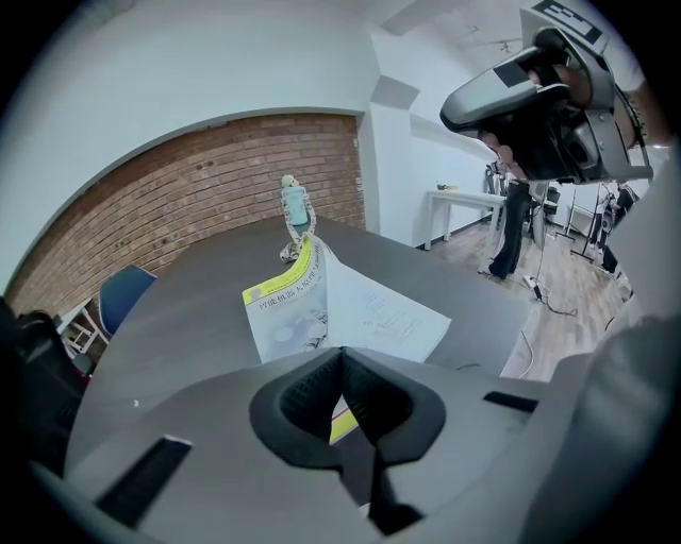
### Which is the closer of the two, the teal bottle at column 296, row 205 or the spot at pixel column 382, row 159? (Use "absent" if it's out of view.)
the teal bottle at column 296, row 205

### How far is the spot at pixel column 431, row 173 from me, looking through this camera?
roughly 198.2 cm

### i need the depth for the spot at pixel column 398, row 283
roughly 30.9 cm

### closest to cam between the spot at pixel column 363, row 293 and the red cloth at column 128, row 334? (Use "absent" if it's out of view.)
absent

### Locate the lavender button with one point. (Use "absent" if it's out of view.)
absent

